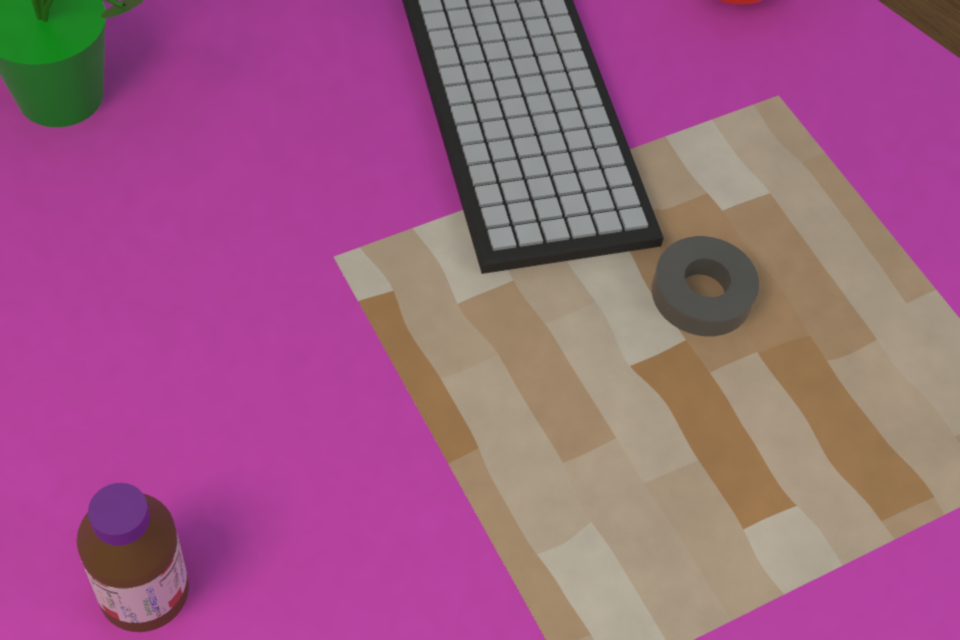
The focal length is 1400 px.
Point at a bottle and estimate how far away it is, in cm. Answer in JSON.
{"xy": [133, 558], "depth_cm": 73.7}
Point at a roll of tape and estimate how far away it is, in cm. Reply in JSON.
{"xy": [694, 305], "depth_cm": 93.5}
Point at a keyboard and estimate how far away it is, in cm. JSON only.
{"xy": [530, 132], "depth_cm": 101.1}
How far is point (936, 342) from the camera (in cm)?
95.7
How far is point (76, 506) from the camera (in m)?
0.84
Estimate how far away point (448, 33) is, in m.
1.06
